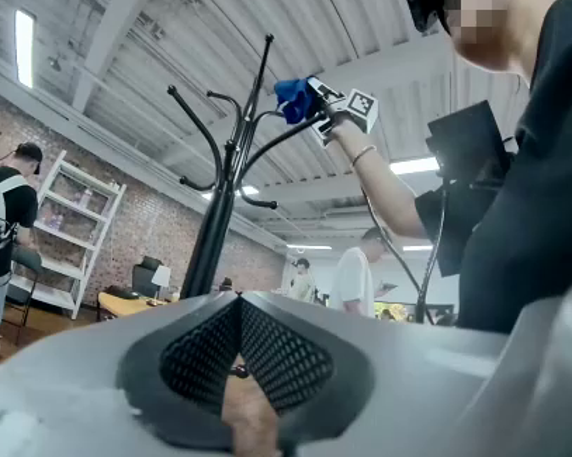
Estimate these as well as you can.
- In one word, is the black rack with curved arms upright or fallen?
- Upright
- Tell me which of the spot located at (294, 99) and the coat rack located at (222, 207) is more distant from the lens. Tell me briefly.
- The spot located at (294, 99) is farther.
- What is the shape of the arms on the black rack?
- The arms are curved and branch outward from the central stem.
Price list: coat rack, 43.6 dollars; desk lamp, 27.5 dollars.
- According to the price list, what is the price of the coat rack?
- 43.6 dollars
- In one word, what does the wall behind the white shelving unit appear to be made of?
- Brick
